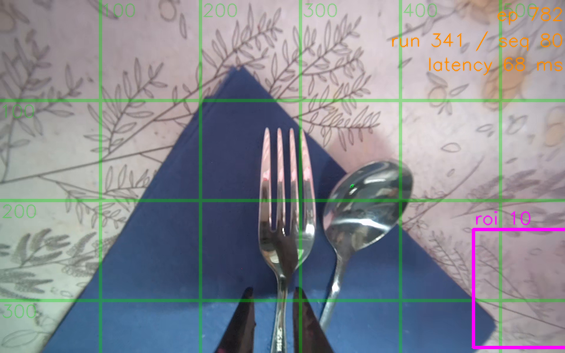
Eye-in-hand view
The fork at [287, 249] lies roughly 27 millimeters from the fingertips.
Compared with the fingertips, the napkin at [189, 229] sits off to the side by 37 millimeters to the left.
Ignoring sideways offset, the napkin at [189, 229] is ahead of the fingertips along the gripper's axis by 11 millimeters.
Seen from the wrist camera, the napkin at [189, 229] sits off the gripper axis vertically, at 31 millimeters up.
